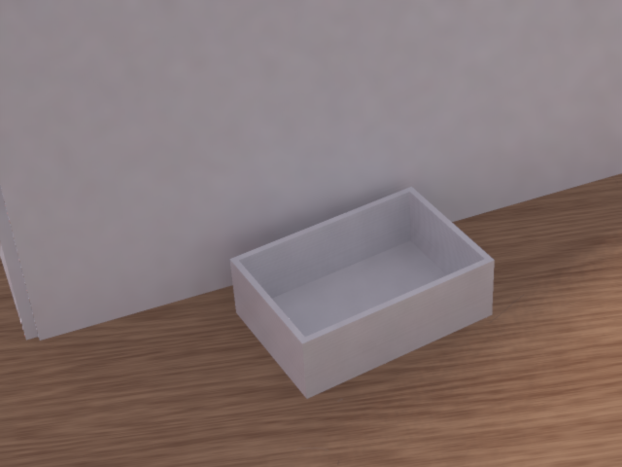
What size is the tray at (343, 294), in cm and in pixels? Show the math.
Real size ≈ 12.4 cm
Edges: (255, 335), (469, 237)
Apparent size = sqrt((469 - 255)^2 + (335 - 237)^2) = 235 px
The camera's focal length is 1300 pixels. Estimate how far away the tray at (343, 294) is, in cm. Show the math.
Distance from the camera = focal length * real size / apparent size = 1300 * 12.4 / 235 = 68.6 cm
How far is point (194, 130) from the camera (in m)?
0.655
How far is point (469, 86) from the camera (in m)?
0.703
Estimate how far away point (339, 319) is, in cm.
69.2
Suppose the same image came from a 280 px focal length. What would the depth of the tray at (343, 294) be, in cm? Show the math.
Distance from the camera = focal length * real size / apparent size = 280 * 12.4 / 235 = 14.8 cm
